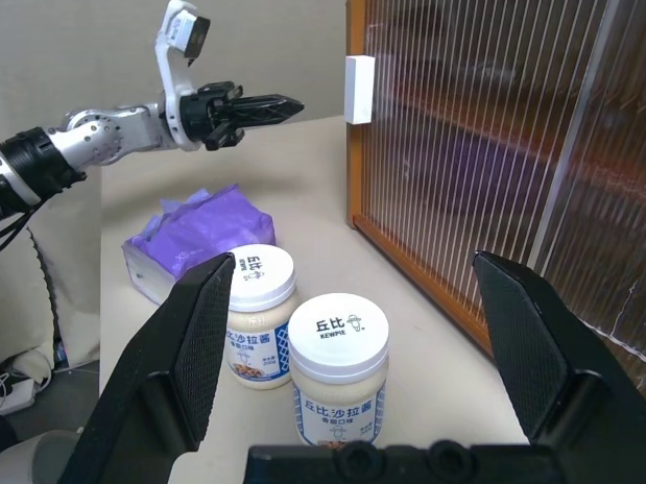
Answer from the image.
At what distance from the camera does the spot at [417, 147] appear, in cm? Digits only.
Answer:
32.4
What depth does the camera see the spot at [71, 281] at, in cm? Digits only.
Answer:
110.6
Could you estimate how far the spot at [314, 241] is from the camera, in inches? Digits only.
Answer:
17.6
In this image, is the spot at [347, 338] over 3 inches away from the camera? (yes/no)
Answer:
Yes.
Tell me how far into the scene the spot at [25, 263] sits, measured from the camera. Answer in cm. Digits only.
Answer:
103.4
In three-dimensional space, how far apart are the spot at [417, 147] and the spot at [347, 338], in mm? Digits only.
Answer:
177
